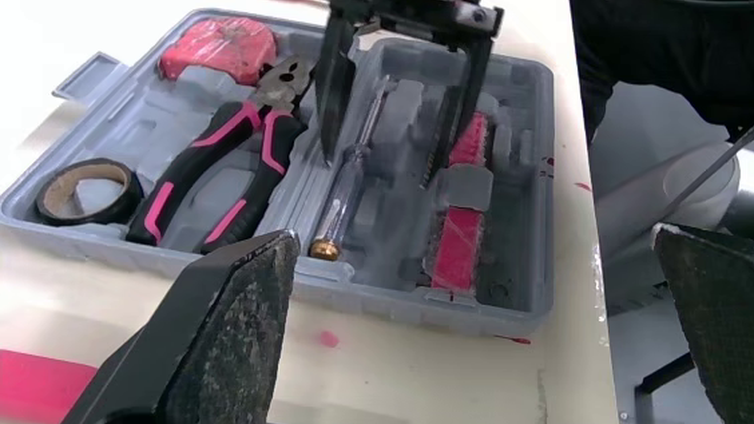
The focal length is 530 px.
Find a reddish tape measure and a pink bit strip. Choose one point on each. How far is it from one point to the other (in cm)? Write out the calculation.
Reddish tape measure: at (215, 50), depth ≈ 31.6 cm
Pink bit strip: at (460, 212), depth ≈ 24.5 cm
Offset in the image plane ≈ 17.5 cm
Depth offset = 31.6 - 24.5 = 7.1 cm
Straight-line distance = √(offset in the image plane² + depth offset²) = √(17.5² + 7.1²) = 18.9 cm
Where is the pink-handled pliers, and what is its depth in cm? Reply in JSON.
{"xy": [269, 169], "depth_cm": 25.2}
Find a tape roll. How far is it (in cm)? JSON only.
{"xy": [87, 189], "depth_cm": 23.7}
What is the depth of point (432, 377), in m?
0.20
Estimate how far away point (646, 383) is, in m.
0.89
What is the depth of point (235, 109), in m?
0.28
